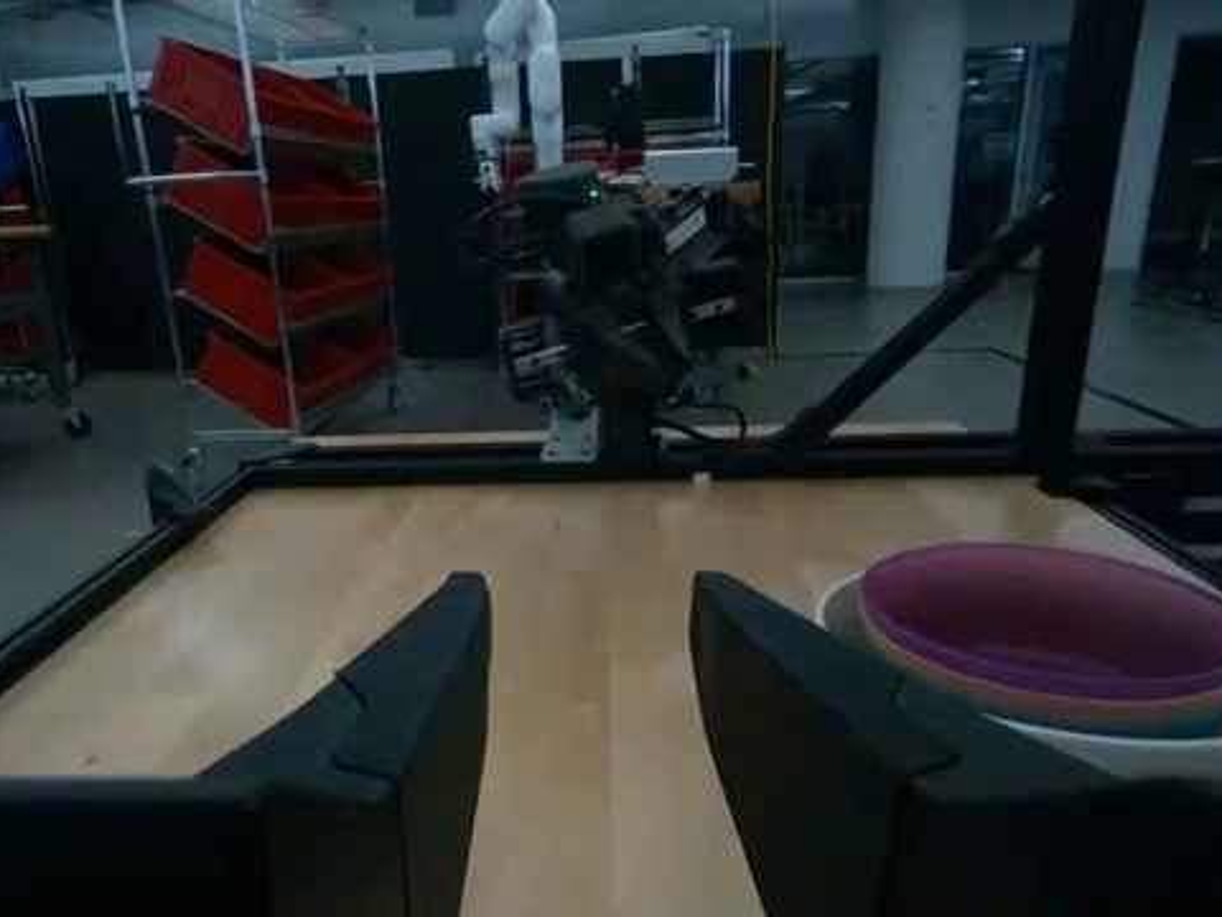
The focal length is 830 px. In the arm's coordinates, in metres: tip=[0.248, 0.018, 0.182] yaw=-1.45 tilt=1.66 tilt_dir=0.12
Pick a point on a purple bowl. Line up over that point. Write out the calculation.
Purple bowl: pixel (1052, 615)
Going straight down, the gripper lands: below the picture
Offset right in the picture ≈ 0.196 m
Offset up in the picture ≈ 0.200 m
Picture right, in the arm's axes = (cos(yaw), sin(yaw)) = (cos(-1.45), sin(-1.45)) = (0.121, -0.993)
Picture up, in the arm's axes = (-sin(yaw), cos(yaw)) = (0.993, 0.121)
Move = offset right × picture right + offset up × picture up = 0.196 × (0.121, -0.993) + 0.200 × (0.993, 0.121) = (0.222, -0.170) m
New position = tip + move = (0.248, 0.018) + (0.222, -0.170) = (0.470, -0.152) m
Distance to move = √(0.222² + (-0.170)²) = 0.280 m
Lined up before the move (within 0.02 m)? 0.280 ≥ 0.02, so no
